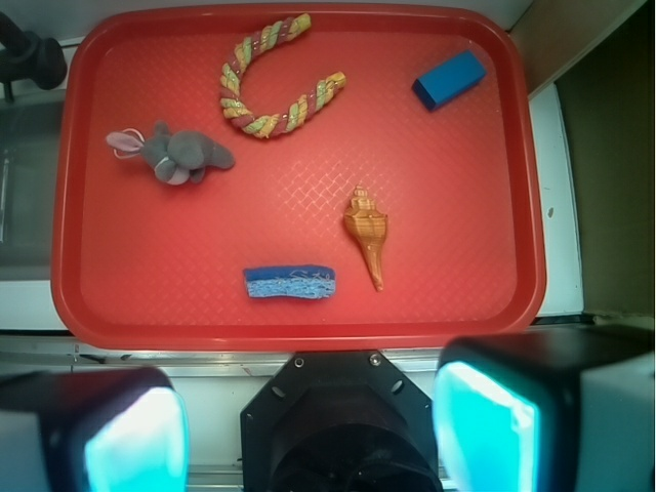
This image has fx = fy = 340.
Need depth of the blue block at (450, 78) from the camera.
[A] 6.7 cm
[B] 14.1 cm
[C] 29.8 cm
Answer: C
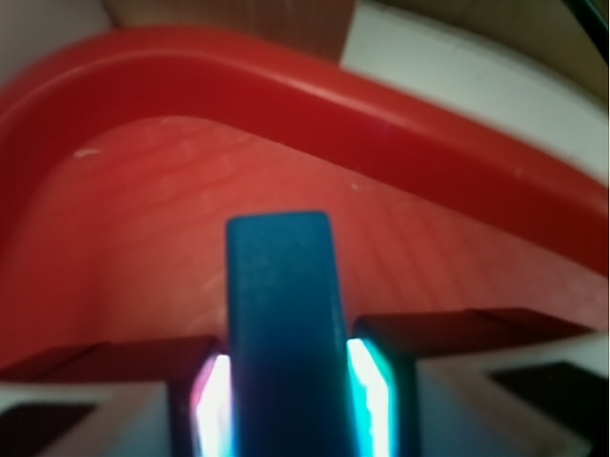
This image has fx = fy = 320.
Need depth of the spot at (483, 196) from the camera.
[A] 9.4 cm
[B] 19.7 cm
Answer: A
